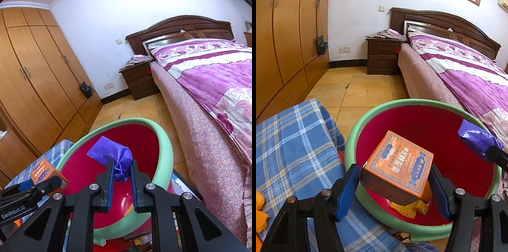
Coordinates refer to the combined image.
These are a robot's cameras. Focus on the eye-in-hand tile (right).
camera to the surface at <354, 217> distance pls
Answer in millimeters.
129 mm.

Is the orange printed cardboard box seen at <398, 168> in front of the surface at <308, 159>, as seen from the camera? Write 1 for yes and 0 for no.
1

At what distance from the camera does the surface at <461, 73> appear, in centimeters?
63.7 cm.

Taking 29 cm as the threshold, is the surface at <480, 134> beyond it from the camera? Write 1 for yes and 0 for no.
0

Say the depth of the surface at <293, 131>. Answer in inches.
8.9 in.

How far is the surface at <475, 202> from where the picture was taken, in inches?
2.2 in.

